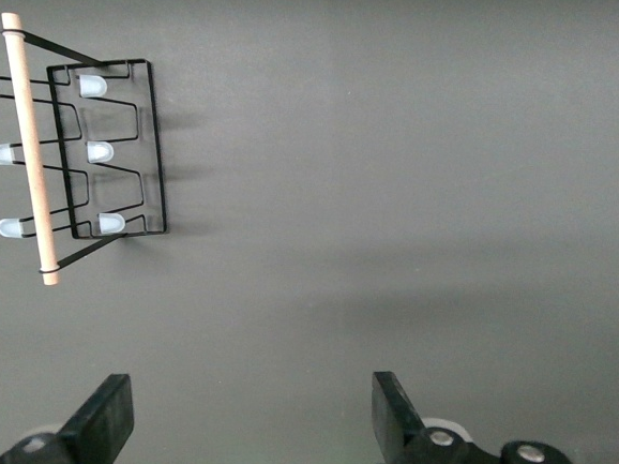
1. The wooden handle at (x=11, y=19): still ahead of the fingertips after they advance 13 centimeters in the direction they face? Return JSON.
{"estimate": true}
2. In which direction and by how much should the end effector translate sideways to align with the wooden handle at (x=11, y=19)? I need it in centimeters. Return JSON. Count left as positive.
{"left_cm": 22.5}
